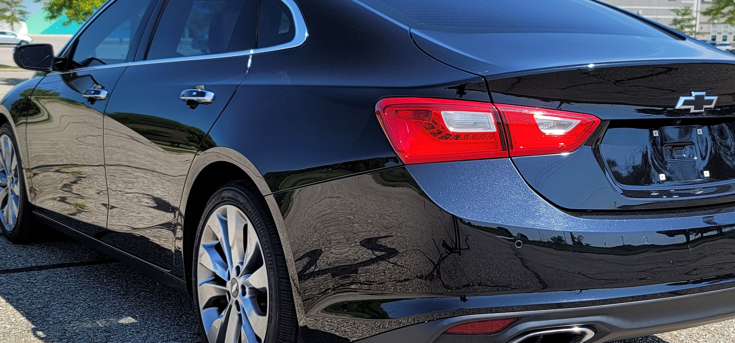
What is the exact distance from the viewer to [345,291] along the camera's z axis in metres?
2.78

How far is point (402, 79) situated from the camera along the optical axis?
272 cm

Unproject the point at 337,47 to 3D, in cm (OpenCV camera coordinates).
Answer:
(-9, -39, 304)

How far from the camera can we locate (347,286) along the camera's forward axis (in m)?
2.77

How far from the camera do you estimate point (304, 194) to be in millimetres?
2877

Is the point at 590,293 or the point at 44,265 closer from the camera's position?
the point at 590,293

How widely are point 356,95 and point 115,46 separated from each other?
2.07m

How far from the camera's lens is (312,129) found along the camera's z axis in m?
2.89

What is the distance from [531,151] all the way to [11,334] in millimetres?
2493

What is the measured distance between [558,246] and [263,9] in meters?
1.55

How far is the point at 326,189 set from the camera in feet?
9.20

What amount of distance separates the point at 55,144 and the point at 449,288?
9.46 feet

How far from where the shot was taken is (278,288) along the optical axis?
9.88 ft

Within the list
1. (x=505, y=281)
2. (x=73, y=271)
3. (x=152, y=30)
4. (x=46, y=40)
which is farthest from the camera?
(x=46, y=40)

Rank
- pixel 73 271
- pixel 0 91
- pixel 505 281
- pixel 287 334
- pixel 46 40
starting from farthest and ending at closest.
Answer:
pixel 46 40 > pixel 0 91 > pixel 73 271 > pixel 287 334 > pixel 505 281

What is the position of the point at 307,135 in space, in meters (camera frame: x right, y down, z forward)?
(-0.18, -0.11, 2.91)

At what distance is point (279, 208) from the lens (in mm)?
2969

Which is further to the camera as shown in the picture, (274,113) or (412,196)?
(274,113)

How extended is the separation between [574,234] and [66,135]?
2.91m

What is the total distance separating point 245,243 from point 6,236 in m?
3.16

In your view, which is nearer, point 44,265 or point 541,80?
point 541,80

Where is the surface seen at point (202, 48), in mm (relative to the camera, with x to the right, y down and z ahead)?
(-640, -475, 3747)

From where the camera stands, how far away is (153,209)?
150 inches
